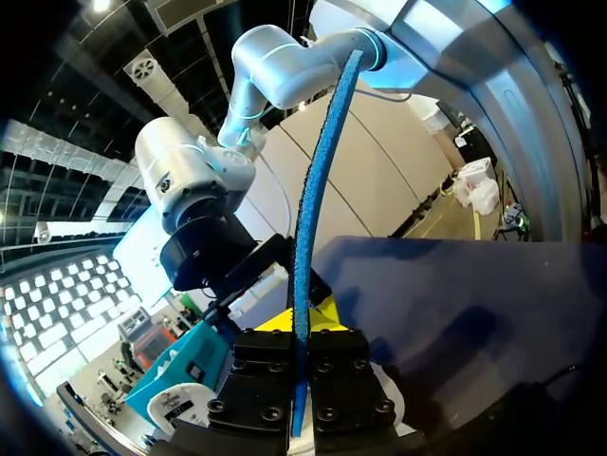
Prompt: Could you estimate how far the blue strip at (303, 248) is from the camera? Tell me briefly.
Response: The blue strip at (303, 248) sits about 0.077 m away.

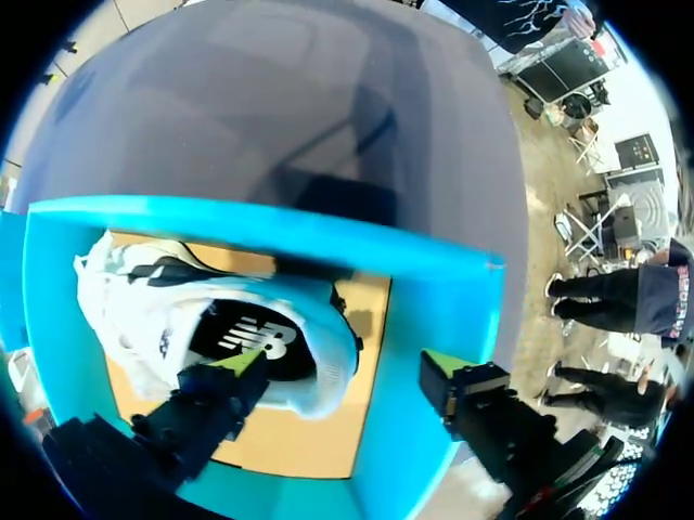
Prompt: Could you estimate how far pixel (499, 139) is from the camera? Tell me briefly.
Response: Pixel (499, 139) sits about 0.270 m away.

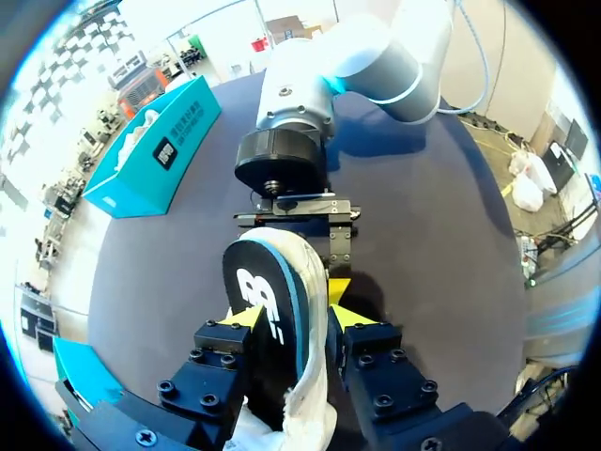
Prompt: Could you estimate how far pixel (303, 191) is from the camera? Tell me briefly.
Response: Pixel (303, 191) sits about 0.177 m away.

